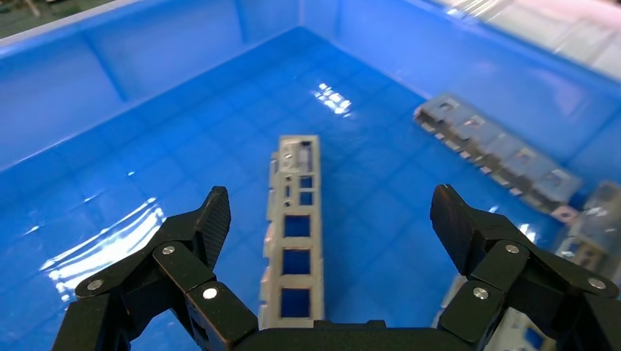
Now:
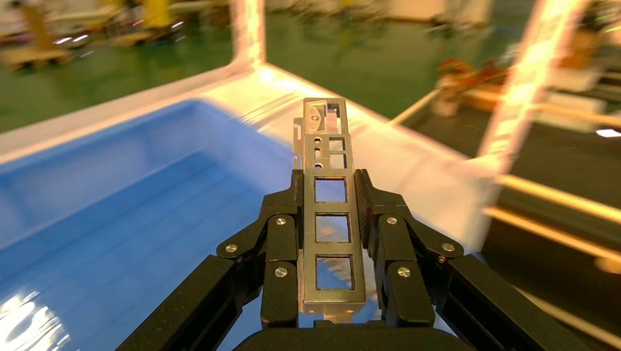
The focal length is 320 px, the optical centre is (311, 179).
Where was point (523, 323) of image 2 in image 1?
on the gripper
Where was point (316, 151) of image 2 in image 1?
moved
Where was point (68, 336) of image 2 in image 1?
hidden
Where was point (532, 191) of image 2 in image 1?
out of view
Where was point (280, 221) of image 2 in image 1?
on the gripper
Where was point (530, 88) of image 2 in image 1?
out of view
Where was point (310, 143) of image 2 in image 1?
moved
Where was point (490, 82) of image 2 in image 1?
out of view
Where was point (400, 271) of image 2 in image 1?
on the gripper
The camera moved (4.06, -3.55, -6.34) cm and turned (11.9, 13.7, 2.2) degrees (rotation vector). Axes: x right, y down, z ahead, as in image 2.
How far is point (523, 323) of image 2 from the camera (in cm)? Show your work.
Match in image 1: it moves with the camera, so can't triangulate
Estimated depth: about 7.6 cm
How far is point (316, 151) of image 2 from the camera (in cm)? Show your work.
Match in image 1: it moved, so can't triangulate
Estimated depth: about 17.0 cm
